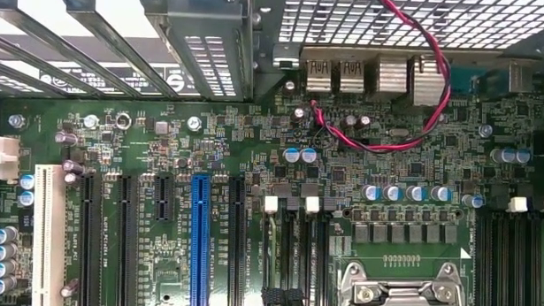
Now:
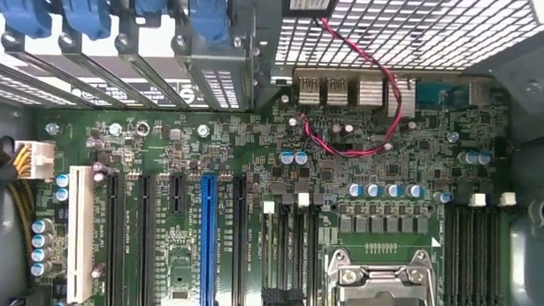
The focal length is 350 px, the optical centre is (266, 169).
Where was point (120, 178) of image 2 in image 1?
[96, 178]
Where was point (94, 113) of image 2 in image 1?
[66, 103]
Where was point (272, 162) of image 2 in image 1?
[274, 160]
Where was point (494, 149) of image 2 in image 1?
[532, 146]
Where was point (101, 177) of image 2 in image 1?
[73, 177]
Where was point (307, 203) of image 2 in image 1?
[316, 209]
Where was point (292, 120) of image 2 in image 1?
[298, 111]
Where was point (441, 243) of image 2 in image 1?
[472, 255]
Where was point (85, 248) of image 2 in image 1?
[53, 261]
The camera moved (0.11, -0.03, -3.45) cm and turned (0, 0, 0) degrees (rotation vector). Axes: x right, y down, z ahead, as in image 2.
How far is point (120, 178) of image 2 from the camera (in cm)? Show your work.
In image 1: (96, 178)
Lens distortion: small
Corrected for the turn = (96, 178) rotated by (0, 0, 0) degrees = (96, 178)
Parallax in x = 96 - 120 = -24 px
Pixels from centre = 96 - 266 = -170 px
Depth = (focal length · move right - pixels from centre · move ahead) / parallax = (350 · 0.11 - (-170) · (-3.45)) / (-24) = (38.5 - 586.5) / (-24) = -548 / (-24) = 22.8 cm
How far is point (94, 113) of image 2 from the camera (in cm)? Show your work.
In image 1: (66, 103)
Lens distortion: small
Corrected for the turn = (66, 103) rotated by (0, 0, 0) degrees = (66, 103)
Parallax in x = 66 - 94 = -28 px
Pixels from centre = 66 - 266 = -200 px
Depth = (focal length · move right - pixels from centre · move ahead) / parallax = (350 · 0.11 - (-200) · (-3.45)) / (-28) = (38.5 - 690) / (-28) = -651.5 / (-28) = 23.3 cm
